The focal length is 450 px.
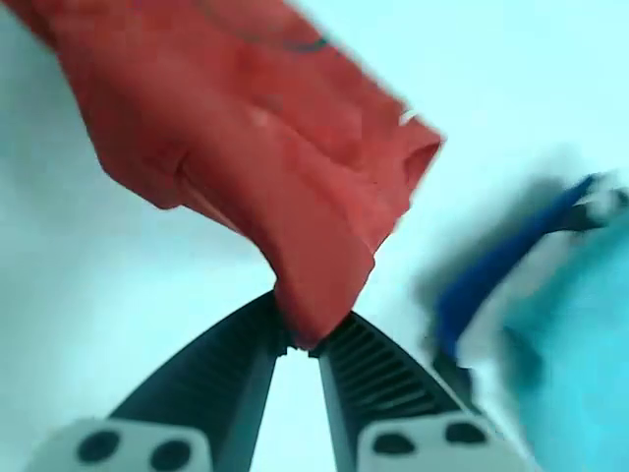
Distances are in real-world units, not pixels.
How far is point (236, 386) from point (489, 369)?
159mm

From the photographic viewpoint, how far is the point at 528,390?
7.93 inches

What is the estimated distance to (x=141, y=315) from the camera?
236mm

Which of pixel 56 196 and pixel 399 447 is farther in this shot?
pixel 56 196

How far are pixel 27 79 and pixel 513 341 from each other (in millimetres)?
269

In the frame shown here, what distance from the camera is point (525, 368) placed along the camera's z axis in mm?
203

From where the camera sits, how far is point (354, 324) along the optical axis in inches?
4.75

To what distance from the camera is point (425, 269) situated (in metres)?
0.262

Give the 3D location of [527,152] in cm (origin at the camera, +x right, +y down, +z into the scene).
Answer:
(13.2, -4.7, 27.2)

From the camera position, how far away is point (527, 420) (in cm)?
20.4

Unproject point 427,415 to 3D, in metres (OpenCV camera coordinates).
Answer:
(0.022, 0.034, 0.083)

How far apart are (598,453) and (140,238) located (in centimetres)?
25.0

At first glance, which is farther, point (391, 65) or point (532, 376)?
point (391, 65)

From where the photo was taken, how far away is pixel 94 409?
0.763 feet

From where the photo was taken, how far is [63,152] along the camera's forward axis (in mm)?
228

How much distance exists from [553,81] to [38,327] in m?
0.323

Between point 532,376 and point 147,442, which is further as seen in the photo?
point 532,376

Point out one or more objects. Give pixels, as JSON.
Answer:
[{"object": "red cloth", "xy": [247, 148]}]
